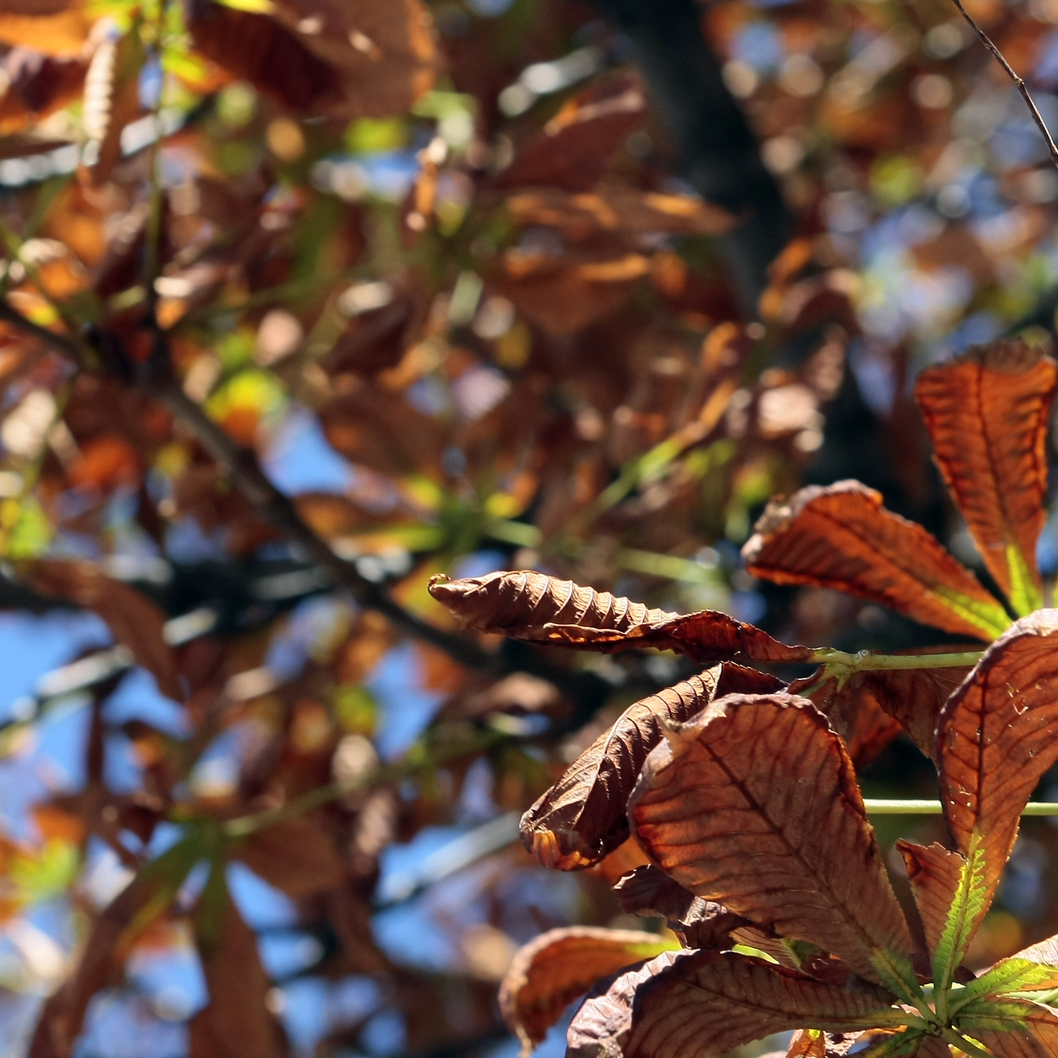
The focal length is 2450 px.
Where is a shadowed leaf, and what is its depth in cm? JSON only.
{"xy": [597, 617], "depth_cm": 64.7}
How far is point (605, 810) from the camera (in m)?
0.629
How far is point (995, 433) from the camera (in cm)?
77.4
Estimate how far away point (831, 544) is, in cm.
75.8
